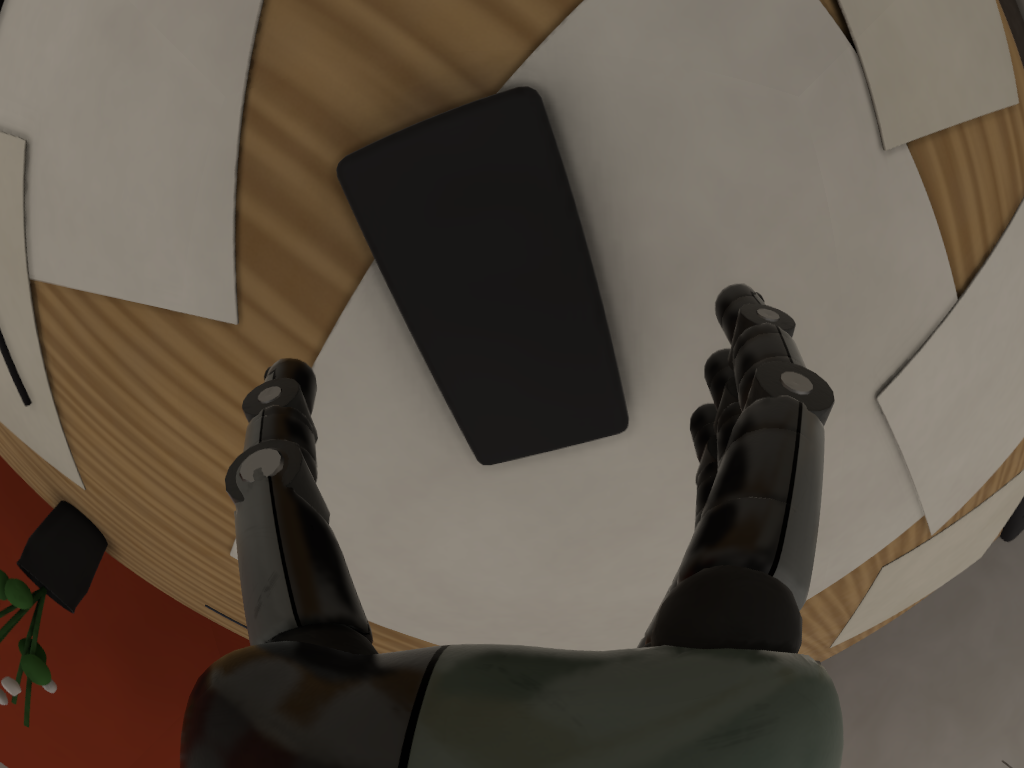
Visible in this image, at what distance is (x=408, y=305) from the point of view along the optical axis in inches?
8.00

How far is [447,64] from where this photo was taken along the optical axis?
0.163 meters

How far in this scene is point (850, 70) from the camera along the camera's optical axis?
13.9 centimetres

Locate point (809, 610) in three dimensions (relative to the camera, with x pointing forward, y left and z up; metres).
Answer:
(0.525, -0.505, -0.385)

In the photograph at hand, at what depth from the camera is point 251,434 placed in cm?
9.9

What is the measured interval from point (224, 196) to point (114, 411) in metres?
0.283

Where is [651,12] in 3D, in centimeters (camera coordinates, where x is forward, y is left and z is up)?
(14.1, -6.7, 17.8)

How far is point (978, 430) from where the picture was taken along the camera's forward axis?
29.3cm

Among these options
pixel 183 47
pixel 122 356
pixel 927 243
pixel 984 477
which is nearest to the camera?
pixel 183 47

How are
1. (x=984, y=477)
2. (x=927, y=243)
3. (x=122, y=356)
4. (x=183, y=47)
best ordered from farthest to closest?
(x=984, y=477), (x=122, y=356), (x=927, y=243), (x=183, y=47)

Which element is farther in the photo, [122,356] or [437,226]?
[122,356]

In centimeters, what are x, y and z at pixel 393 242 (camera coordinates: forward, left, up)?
(18.5, 5.5, 6.6)

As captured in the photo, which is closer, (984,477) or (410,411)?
(410,411)

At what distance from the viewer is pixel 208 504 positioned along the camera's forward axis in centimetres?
35.8

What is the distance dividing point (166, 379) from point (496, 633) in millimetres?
470

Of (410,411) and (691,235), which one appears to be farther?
(410,411)

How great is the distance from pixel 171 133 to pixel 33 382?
0.398 metres

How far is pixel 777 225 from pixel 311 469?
25.4 centimetres

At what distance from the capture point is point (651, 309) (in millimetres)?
233

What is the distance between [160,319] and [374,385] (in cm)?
18.1

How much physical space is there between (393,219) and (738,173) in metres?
0.179

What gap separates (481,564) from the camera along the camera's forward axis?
0.381 m

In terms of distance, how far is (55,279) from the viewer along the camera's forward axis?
206 millimetres
